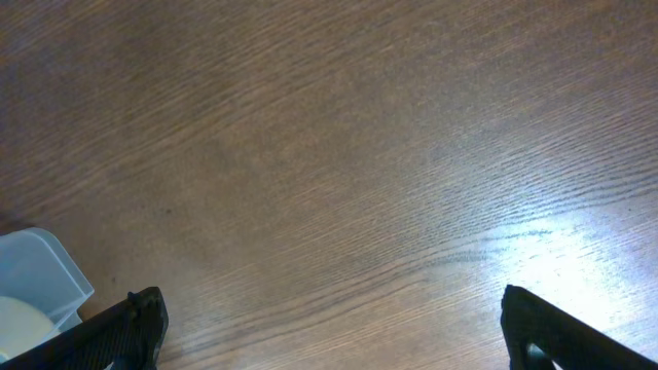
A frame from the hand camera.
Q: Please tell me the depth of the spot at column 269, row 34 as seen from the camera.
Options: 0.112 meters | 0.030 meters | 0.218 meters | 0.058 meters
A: 0.218 meters
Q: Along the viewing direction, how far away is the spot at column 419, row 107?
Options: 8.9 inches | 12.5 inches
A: 8.9 inches
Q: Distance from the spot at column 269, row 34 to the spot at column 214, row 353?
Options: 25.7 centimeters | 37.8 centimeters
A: 25.7 centimeters
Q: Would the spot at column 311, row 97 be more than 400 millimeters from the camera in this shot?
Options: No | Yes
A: No
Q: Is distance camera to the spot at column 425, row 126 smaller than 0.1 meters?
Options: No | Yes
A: No
